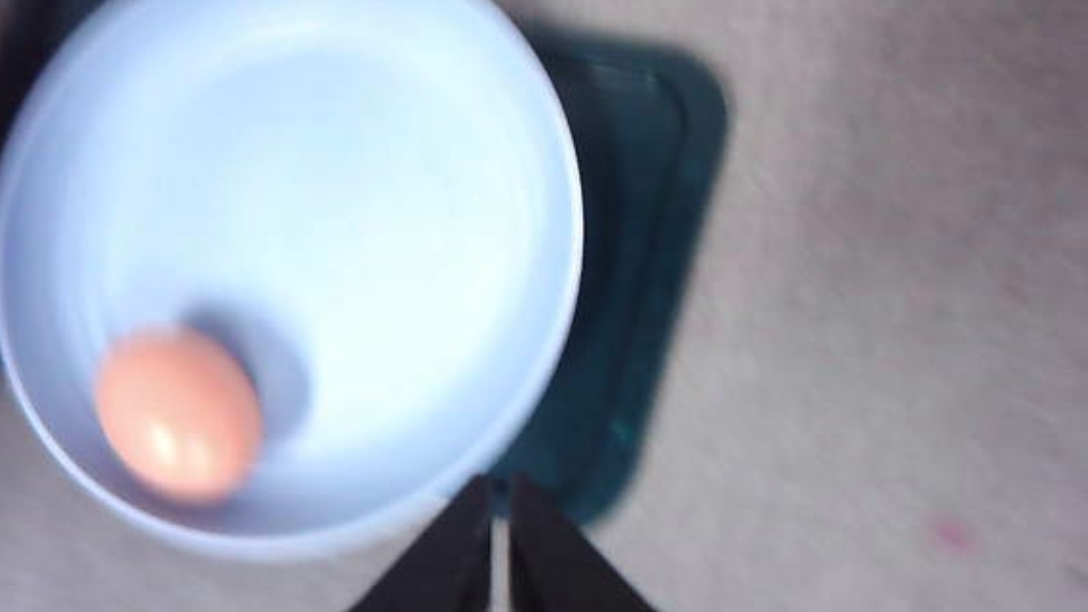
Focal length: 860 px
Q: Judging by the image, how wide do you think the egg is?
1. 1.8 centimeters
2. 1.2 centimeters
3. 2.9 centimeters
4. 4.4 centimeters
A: 4. 4.4 centimeters
